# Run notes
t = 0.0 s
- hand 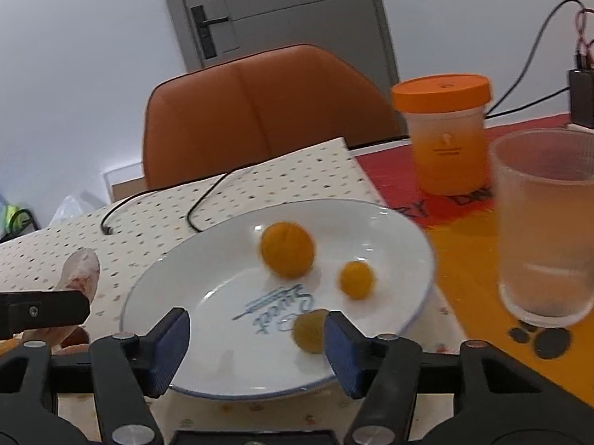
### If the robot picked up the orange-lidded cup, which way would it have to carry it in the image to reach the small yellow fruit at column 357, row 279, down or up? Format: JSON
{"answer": "down"}

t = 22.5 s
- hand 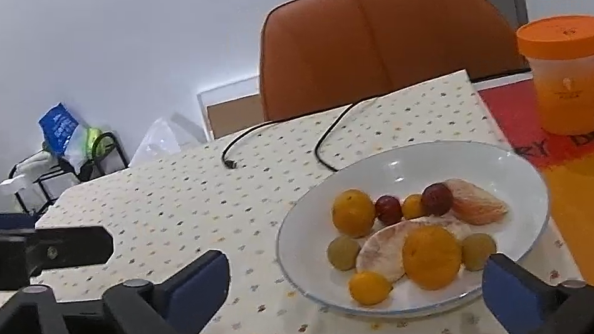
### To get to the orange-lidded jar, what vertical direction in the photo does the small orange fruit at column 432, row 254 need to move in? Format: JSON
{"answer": "up"}

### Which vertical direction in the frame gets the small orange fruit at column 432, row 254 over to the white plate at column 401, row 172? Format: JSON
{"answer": "up"}

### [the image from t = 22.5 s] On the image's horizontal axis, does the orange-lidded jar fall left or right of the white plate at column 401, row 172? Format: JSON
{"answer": "right"}

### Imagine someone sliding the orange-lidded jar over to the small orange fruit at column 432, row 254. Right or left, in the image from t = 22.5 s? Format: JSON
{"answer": "left"}

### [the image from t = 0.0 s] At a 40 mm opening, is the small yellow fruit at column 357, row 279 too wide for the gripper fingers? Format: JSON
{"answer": false}

